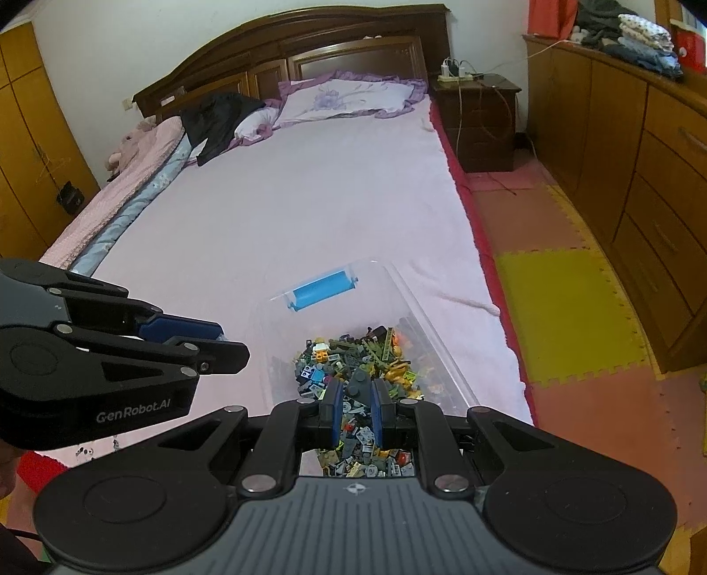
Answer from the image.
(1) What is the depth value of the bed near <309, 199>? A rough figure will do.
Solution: around 86 cm
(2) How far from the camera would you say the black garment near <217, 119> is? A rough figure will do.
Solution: around 145 cm
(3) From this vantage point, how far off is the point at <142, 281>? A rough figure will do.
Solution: around 79 cm
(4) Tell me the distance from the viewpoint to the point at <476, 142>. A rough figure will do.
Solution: around 150 cm
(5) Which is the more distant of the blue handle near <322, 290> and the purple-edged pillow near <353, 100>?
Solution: the purple-edged pillow
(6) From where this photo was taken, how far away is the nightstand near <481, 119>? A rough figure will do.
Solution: around 140 cm
